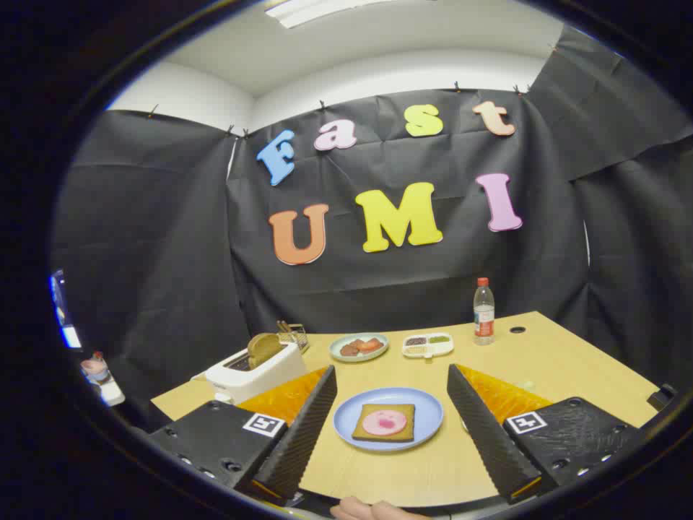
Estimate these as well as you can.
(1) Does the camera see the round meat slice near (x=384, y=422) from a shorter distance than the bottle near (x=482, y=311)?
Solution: Yes.
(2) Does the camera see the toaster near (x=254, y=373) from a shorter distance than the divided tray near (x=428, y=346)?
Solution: Yes.
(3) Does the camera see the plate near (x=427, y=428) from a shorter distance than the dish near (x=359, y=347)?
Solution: Yes.
